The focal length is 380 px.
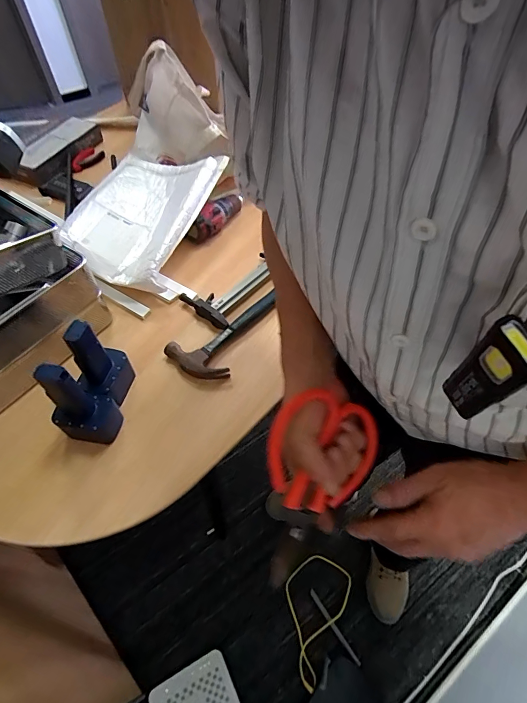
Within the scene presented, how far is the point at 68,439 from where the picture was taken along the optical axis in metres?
0.544

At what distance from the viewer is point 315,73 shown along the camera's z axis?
0.648 ft

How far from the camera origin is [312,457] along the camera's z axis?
355 mm

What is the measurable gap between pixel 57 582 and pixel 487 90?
1.286 meters

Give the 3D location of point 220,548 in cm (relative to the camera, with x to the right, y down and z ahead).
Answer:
(-13.0, 59.3, 114.6)

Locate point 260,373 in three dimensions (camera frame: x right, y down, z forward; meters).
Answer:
(-0.006, 0.034, 0.603)

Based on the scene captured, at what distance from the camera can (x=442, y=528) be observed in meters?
0.329

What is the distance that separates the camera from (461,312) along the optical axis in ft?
0.738

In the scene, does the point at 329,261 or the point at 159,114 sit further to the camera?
the point at 159,114

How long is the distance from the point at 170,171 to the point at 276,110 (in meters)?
0.603

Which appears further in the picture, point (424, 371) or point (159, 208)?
point (159, 208)

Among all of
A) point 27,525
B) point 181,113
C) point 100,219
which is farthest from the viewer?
point 181,113

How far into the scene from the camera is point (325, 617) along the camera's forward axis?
3.367ft

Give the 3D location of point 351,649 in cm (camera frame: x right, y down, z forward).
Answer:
(23.0, 77.9, 99.5)

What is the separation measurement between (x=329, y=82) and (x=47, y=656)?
3.109 ft

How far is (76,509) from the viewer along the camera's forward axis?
48.8cm

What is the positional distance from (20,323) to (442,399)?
52.9 centimetres

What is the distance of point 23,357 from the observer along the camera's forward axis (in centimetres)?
55.1

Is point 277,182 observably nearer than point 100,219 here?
Yes

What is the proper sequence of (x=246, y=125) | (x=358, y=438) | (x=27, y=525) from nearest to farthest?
(x=246, y=125), (x=358, y=438), (x=27, y=525)

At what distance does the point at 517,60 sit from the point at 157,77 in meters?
0.836

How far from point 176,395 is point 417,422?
1.170 ft

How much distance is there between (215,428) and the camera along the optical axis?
1.812ft
